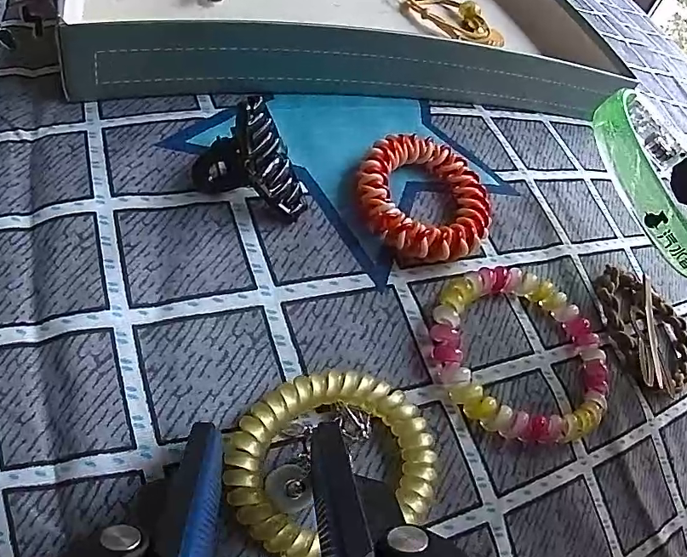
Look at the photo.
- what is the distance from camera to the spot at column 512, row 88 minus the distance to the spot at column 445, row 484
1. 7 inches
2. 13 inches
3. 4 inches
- 3
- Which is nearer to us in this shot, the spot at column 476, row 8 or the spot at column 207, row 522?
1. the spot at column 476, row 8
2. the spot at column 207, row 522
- 2
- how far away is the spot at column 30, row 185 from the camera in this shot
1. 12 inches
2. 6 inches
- 2
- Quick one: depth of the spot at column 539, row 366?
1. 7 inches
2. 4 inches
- 1
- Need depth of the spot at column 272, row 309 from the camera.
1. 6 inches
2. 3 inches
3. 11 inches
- 1
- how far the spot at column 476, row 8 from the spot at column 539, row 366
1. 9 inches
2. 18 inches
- 1
